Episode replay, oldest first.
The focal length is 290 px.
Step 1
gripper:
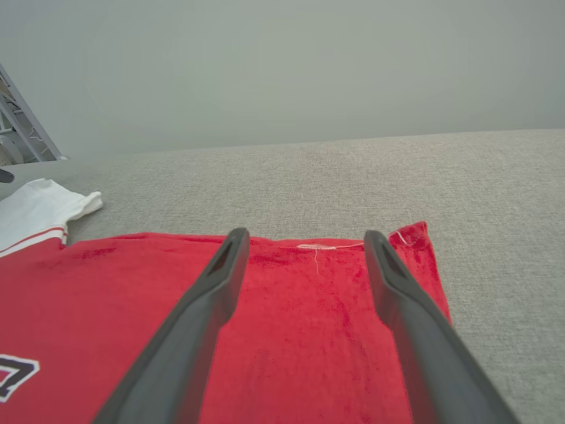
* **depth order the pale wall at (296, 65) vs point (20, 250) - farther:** The pale wall at (296, 65)
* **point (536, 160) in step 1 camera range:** 24cm
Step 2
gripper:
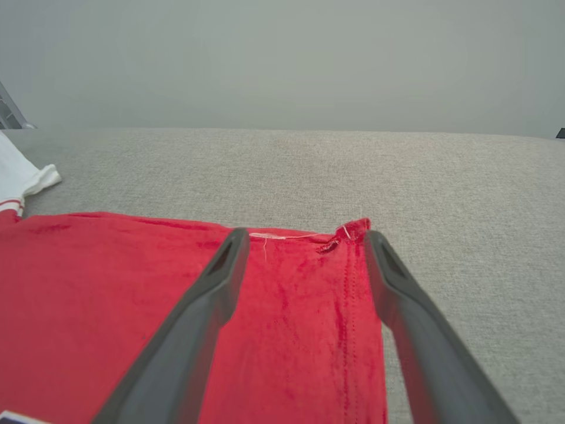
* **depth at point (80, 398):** 14cm
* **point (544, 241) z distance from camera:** 19cm
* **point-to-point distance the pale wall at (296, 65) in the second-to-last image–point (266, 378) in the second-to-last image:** 41cm
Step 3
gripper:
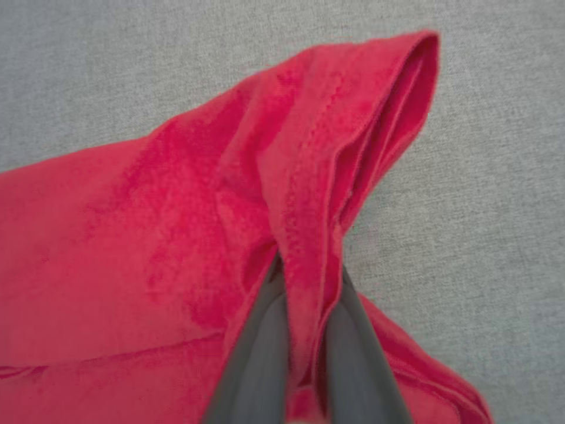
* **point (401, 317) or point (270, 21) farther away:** Point (270, 21)
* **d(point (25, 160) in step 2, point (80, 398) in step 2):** 22cm
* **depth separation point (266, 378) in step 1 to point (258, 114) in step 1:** 34cm
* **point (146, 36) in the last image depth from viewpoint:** 16cm
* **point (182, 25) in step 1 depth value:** 41cm
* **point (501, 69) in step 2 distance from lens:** 38cm
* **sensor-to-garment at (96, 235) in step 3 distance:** 14cm
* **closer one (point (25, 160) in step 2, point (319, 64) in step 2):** Point (25, 160) in step 2
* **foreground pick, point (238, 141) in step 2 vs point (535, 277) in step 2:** Point (535, 277) in step 2
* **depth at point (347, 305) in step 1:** 16cm
